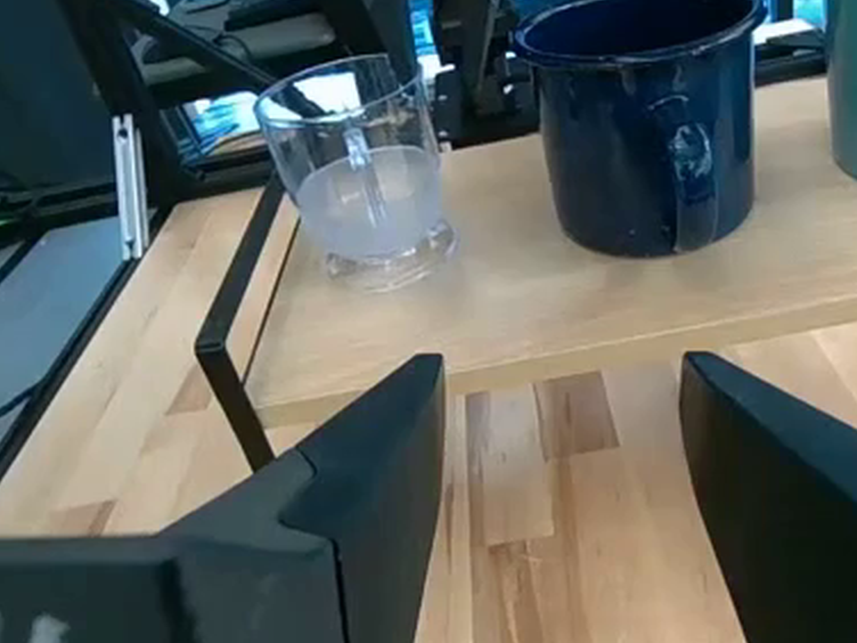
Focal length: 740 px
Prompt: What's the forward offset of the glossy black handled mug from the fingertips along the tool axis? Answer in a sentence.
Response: The fingertips would come level with the glossy black handled mug after a forward move of 0.171 m.

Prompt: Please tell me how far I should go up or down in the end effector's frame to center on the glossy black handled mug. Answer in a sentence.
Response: In the end effector frame, the vertical misalignment between the approach axis and the glossy black handled mug is 0.007 m up.

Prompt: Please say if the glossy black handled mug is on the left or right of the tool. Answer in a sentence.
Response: The lateral correction needed for the glossy black handled mug is to the right.

